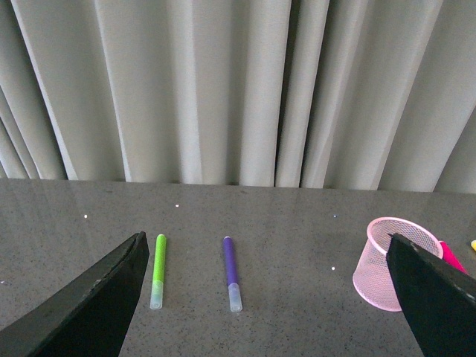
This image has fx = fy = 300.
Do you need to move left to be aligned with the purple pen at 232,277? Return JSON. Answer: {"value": true}
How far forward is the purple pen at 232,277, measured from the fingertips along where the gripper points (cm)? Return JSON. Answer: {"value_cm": 23.0}
